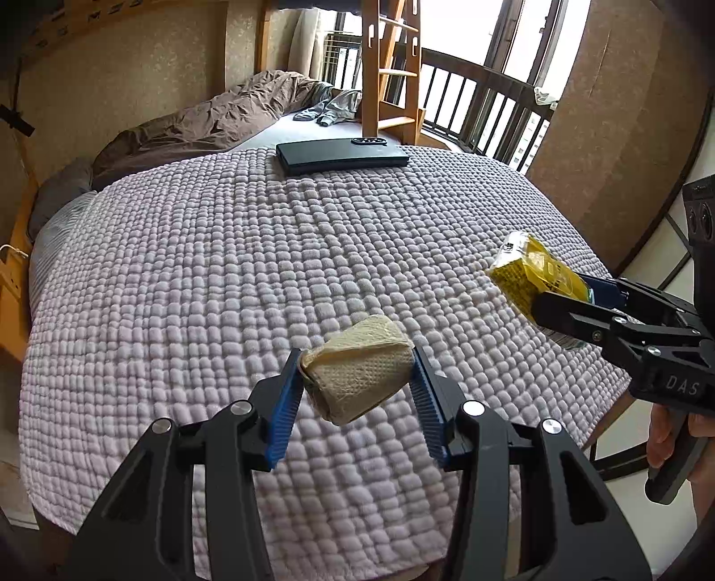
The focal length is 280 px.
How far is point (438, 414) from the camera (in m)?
0.078
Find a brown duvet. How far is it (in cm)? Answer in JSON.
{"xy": [201, 120], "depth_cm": 119.3}
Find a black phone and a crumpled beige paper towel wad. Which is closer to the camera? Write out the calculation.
Black phone: pixel (341, 155), depth ≈ 29.6 cm
Crumpled beige paper towel wad: pixel (357, 373), depth ≈ 9.7 cm
Compare the depths: 9.7 < 29.6
Closer to the camera: crumpled beige paper towel wad
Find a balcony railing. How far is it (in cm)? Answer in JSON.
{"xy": [491, 111], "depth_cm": 139.6}
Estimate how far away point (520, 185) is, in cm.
38.0
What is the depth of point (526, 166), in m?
1.201
